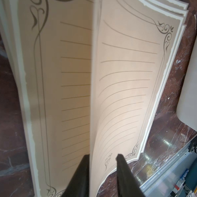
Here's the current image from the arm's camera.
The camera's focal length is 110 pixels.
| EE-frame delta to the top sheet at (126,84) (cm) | 3.0 to the right / 3.5 up / 7.9 forward |
